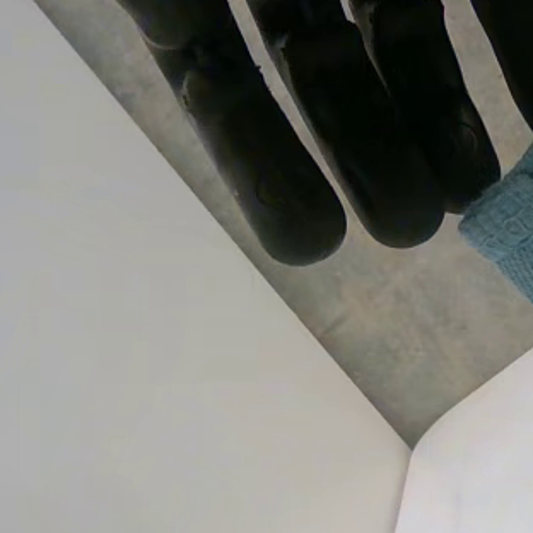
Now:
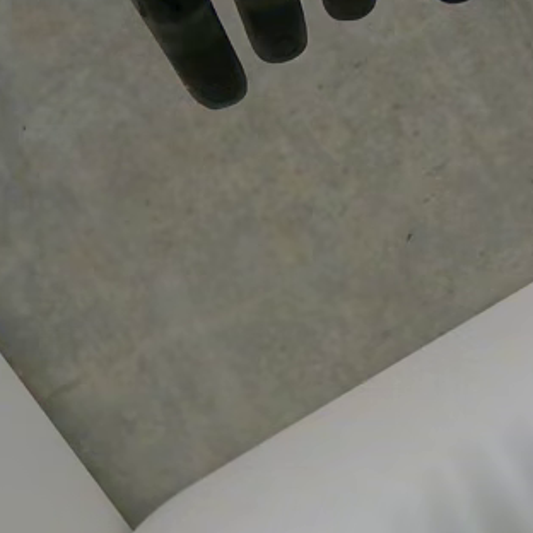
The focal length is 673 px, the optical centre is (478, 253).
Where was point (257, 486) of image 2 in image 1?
[528, 395]
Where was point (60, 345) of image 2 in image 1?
[325, 285]
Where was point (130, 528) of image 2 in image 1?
[410, 447]
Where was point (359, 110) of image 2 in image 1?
out of view
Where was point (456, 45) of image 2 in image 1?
out of view
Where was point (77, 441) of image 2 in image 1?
[351, 372]
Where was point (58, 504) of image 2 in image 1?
[353, 424]
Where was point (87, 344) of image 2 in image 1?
[348, 281]
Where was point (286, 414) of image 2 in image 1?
out of view
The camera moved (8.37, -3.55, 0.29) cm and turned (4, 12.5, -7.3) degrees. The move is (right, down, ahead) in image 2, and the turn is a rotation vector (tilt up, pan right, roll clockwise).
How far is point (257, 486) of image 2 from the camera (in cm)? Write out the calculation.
Match in image 1: (528, 395)
Lens distortion: small
With the camera's turn undone = (528, 395) rotated by (-4, -12.5, 7.3) degrees = (358, 443)
Parallax in x = 358 - 257 = 101 px
Pixels from centre = 358 - 478 = -120 px
Depth = (focal length · move right - pixels from centre · move ahead) / parallax = (673 · 8.37 - (-120) · 0.29) / 101 = (5633.01 - (-34.8)) / 101 = 5667.81 / 101 = 56.1 cm
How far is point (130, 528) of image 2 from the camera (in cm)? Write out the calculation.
Match in image 1: (410, 447)
Lens distortion: small
With the camera's turn undone = (410, 447) rotated by (-4, -12.5, 7.3) degrees = (223, 490)
Parallax in x = 223 - 130 = 93 px
Pixels from centre = 223 - 478 = -255 px
Depth = (focal length · move right - pixels from centre · move ahead) / parallax = (673 · 8.37 - (-255) · 0.29) / 93 = (5633.01 - (-73.95)) / 93 = 5706.96 / 93 = 61.4 cm
